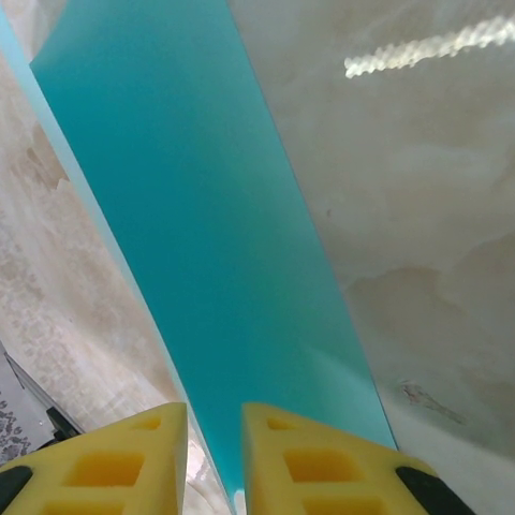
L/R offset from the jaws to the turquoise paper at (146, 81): left: 16 millimetres
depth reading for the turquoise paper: 95 millimetres
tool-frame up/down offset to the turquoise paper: up: 68 millimetres
